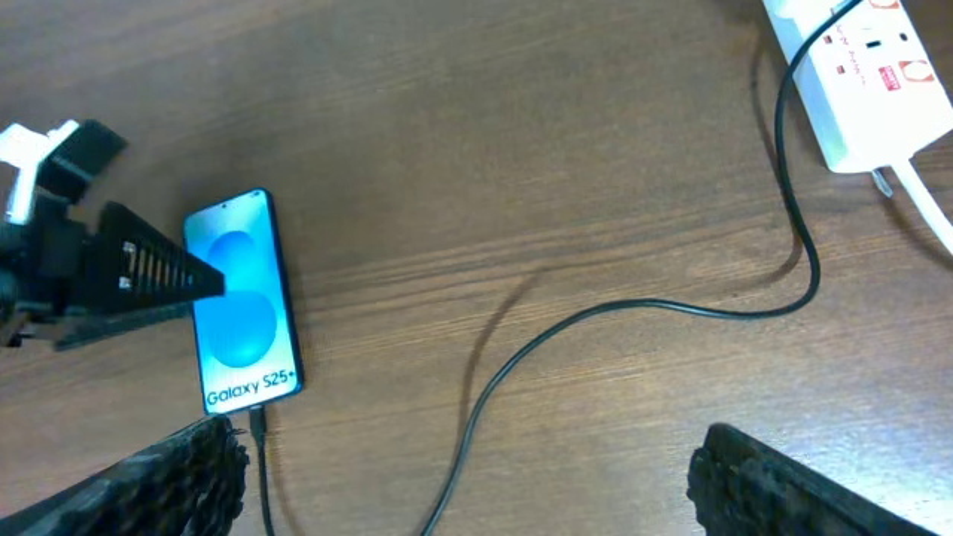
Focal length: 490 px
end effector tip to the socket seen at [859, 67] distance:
348 mm
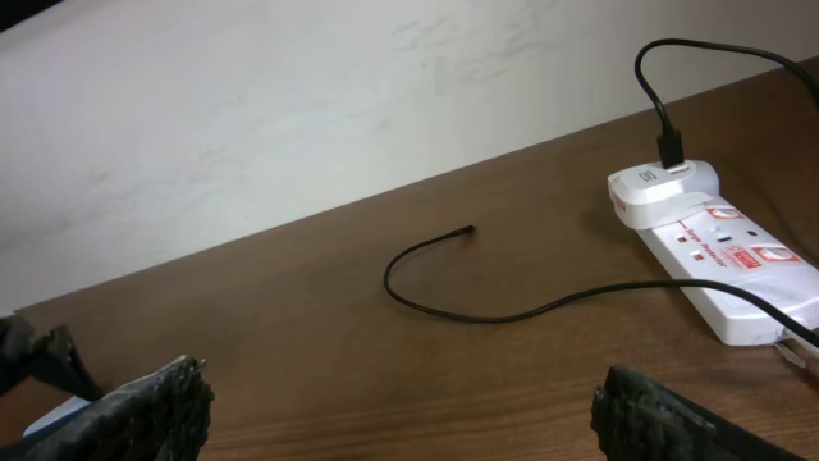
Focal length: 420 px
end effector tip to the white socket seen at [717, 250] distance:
284 mm
